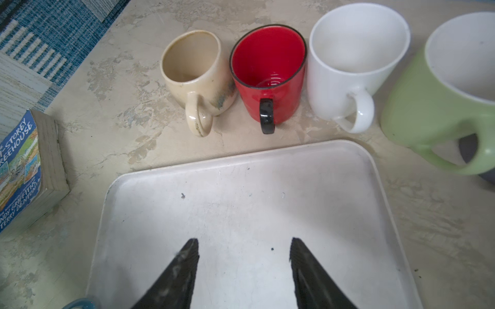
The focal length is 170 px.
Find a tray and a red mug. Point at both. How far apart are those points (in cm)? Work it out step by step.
Tray: pixel (245, 202), depth ≈ 23.3 cm
Red mug: pixel (269, 54), depth ≈ 24.1 cm
Gap across the image ≈ 19.3 cm
Depth gap = 24.1 - 23.3 = 0.8 cm
Distance = √(gap across the image² + depth gap²) = √(19.3² + 0.8²) = 19.3 cm
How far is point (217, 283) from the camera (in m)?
0.209
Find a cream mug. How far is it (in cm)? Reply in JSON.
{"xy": [200, 84], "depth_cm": 21.3}
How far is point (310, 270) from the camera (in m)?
0.070
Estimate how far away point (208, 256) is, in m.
0.221
